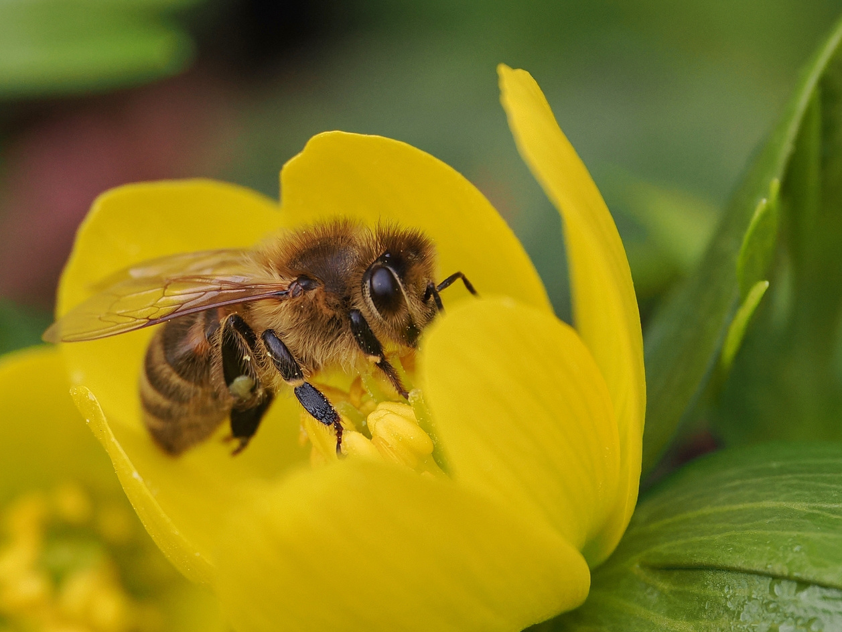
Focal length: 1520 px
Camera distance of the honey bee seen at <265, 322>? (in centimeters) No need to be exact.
6
